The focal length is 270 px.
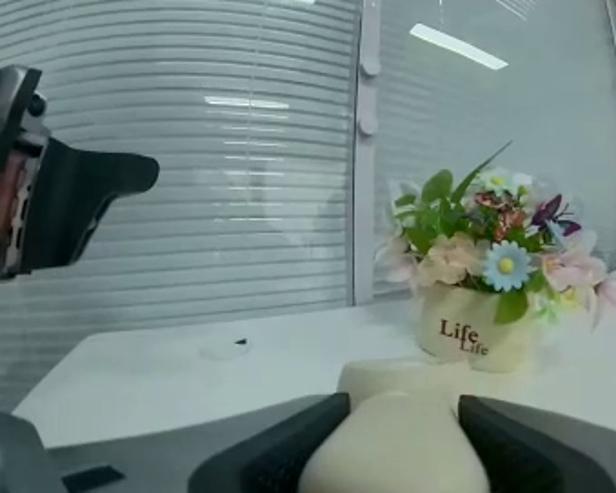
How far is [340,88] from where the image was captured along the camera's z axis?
405mm

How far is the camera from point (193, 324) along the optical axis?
16.09 inches

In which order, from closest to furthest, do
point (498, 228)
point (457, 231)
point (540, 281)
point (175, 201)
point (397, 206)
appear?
point (540, 281) → point (498, 228) → point (457, 231) → point (397, 206) → point (175, 201)

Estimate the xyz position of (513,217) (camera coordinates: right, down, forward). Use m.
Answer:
(0.158, -0.026, 0.173)

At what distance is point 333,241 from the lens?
1.413 ft

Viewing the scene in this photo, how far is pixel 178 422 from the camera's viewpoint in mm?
187

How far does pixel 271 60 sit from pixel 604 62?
117.3cm

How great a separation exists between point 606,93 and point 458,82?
0.776 meters

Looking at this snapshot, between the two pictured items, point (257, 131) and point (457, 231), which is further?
point (257, 131)

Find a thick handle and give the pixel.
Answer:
(393, 488)

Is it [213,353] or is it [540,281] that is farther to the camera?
[213,353]

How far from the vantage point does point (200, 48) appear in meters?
0.374

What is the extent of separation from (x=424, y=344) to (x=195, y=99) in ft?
1.447

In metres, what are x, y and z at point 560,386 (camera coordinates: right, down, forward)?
(0.207, 0.125, 0.149)

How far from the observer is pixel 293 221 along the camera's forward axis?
42.0 centimetres

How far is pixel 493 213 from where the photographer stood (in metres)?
0.183

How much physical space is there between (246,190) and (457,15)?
539 mm

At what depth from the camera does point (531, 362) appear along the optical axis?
0.640 feet
